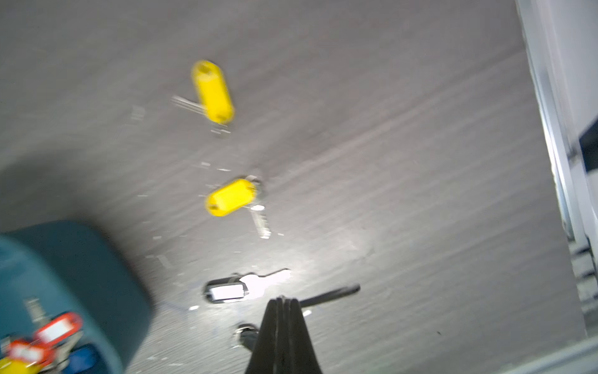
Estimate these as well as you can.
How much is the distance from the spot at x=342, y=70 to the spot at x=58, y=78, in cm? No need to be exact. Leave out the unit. 25
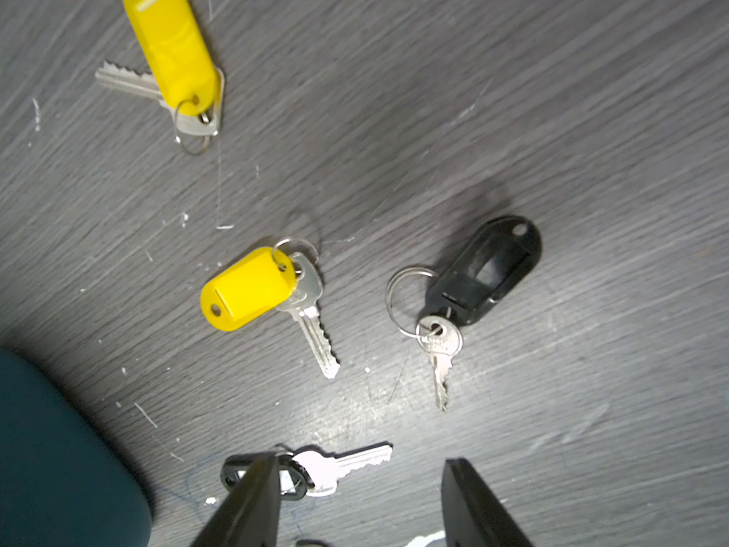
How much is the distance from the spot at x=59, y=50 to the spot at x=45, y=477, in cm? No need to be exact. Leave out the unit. 18
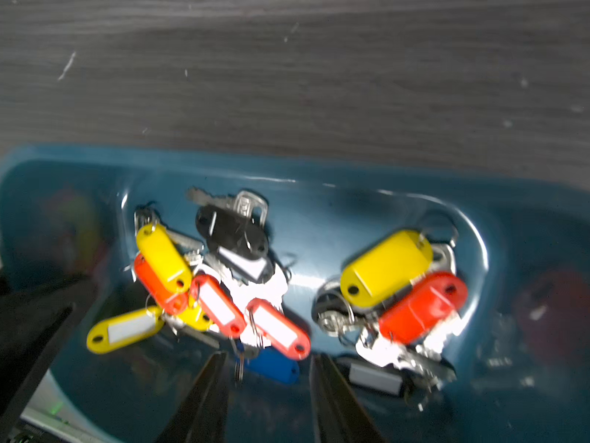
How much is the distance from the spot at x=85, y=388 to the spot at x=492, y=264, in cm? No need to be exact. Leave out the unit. 24
